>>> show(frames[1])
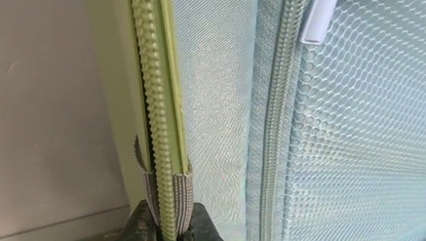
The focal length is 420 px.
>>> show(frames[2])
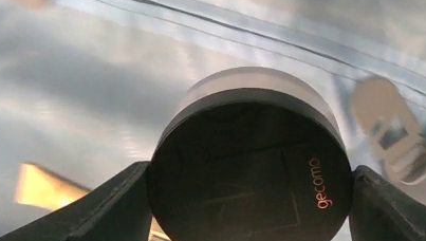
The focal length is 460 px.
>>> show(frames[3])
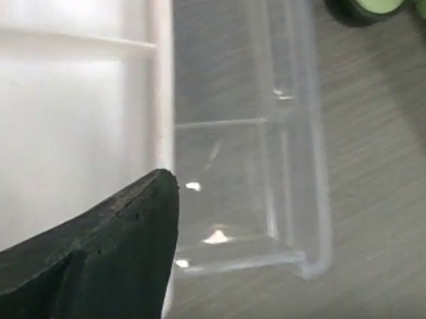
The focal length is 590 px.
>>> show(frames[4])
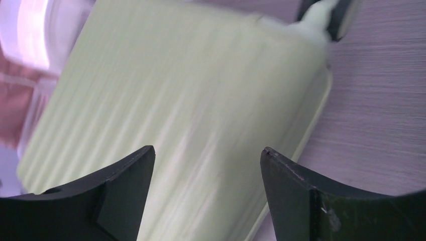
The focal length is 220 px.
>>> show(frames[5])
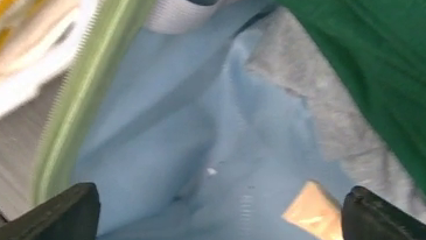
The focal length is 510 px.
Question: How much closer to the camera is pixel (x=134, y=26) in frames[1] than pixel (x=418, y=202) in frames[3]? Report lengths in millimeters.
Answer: 372 millimetres

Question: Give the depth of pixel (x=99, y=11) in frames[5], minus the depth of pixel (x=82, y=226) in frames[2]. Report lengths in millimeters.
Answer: 136 millimetres

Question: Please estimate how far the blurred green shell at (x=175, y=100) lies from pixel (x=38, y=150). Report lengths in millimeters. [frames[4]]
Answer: Approx. 279 millimetres

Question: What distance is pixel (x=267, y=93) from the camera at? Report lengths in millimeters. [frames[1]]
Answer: Approx. 150 millimetres

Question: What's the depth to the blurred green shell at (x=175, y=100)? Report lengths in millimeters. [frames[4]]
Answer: Approx. 244 millimetres

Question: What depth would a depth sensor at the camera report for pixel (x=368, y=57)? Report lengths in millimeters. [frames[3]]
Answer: Approx. 472 millimetres

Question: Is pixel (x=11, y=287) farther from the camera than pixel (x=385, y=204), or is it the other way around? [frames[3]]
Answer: Pixel (x=385, y=204)

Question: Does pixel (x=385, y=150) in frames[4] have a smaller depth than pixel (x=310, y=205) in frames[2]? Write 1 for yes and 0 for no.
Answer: 0

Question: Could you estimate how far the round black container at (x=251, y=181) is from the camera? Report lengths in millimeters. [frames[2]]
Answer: Approx. 130 millimetres

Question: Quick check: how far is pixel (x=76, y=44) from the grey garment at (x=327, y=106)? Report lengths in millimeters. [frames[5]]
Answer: Approx. 134 millimetres

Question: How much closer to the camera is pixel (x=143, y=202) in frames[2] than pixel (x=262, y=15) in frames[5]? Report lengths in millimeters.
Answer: 164 millimetres

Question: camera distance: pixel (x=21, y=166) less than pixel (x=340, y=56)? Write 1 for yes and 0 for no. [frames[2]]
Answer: 0

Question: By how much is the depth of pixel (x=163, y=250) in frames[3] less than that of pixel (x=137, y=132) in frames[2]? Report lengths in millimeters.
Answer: 145 millimetres

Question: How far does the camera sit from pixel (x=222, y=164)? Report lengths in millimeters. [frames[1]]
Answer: Approx. 154 millimetres

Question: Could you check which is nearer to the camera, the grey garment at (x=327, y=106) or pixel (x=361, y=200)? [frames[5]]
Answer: Pixel (x=361, y=200)

